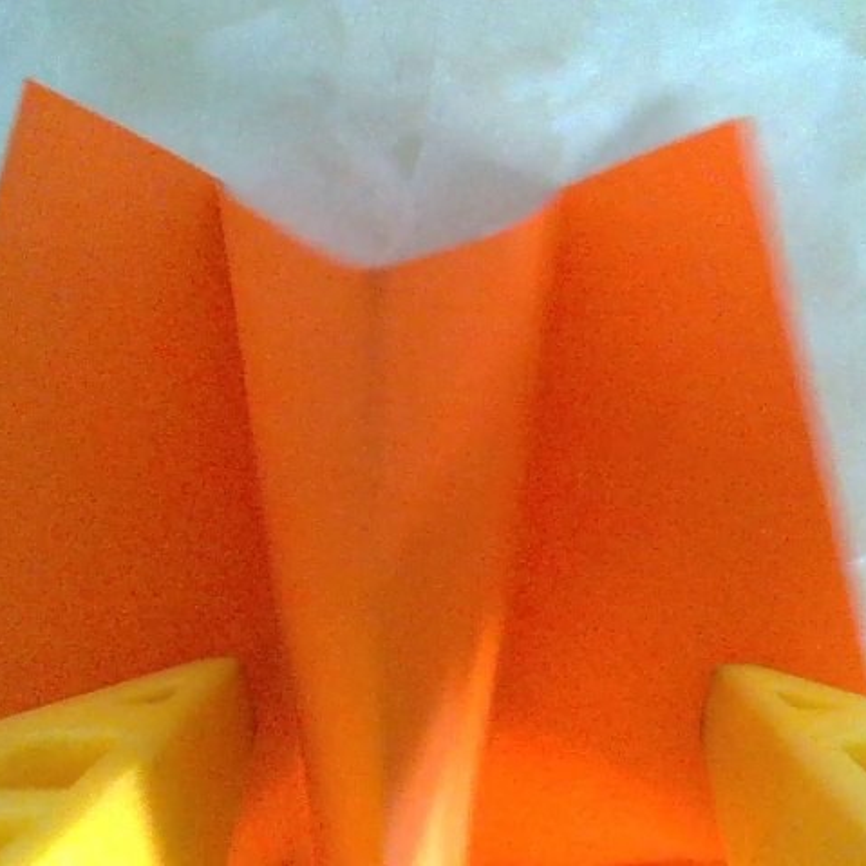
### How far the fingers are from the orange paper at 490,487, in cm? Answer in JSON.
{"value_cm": 2.8}

